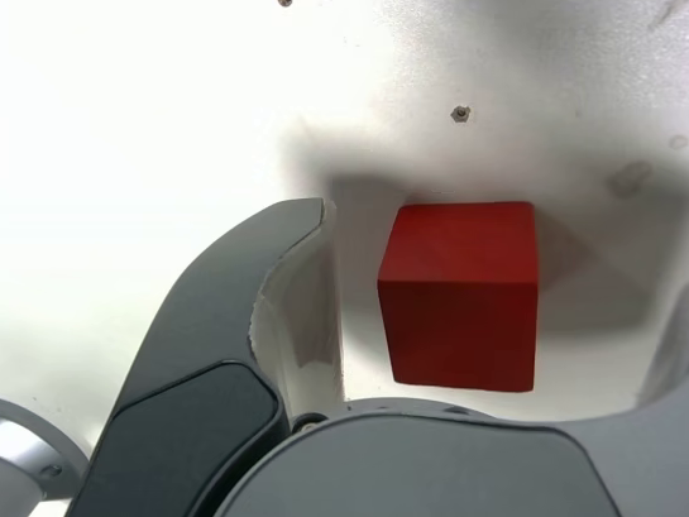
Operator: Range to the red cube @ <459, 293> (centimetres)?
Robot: 12.0 centimeters
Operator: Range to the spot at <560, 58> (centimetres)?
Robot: 12.3 centimeters
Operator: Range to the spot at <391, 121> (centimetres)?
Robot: 14.4 centimeters
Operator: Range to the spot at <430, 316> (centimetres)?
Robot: 12.5 centimeters
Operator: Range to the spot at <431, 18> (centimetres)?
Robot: 12.4 centimeters
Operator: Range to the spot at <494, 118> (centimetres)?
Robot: 13.6 centimeters
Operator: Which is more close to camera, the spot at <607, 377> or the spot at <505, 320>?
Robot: the spot at <505, 320>
